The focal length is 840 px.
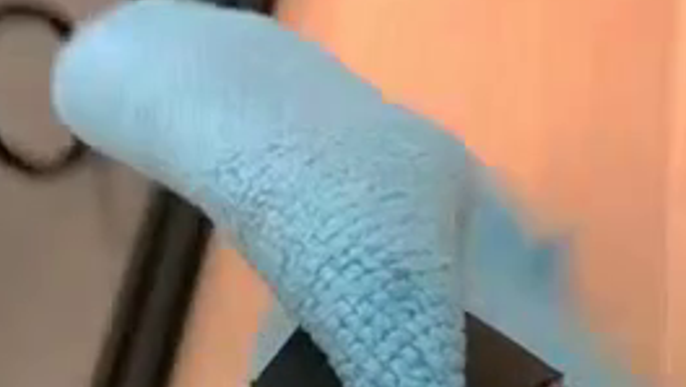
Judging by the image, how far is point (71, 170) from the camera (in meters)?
1.454

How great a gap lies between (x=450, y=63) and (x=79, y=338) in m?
1.110

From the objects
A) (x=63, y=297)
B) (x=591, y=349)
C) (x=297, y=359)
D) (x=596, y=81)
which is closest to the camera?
(x=297, y=359)

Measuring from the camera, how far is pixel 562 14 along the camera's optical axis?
326mm

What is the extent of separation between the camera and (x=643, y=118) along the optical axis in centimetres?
30.1

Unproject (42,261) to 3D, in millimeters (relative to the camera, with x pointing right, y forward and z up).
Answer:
(-504, 1388, -113)

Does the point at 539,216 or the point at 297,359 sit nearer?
the point at 297,359

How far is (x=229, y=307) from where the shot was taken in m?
0.307

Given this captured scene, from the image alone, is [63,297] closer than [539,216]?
No

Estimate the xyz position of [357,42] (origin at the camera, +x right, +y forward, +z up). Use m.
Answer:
(0.005, 0.345, 0.062)

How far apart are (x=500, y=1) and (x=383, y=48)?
4.9 cm

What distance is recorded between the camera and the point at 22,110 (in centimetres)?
148.6

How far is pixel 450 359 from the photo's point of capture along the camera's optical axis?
7.9cm

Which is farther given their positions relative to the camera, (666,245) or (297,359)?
(666,245)

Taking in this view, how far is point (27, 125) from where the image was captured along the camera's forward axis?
4.831ft

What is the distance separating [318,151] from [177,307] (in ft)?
0.713

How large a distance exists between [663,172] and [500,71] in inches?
2.79

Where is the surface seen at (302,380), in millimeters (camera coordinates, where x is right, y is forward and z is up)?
(-4, 76, -17)

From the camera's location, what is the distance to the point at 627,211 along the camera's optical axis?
0.946 feet

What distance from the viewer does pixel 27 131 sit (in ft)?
4.815

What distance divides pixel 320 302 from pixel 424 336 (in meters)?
0.012

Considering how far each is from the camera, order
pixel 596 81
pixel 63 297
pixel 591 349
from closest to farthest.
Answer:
1. pixel 591 349
2. pixel 596 81
3. pixel 63 297

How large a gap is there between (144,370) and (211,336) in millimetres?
28
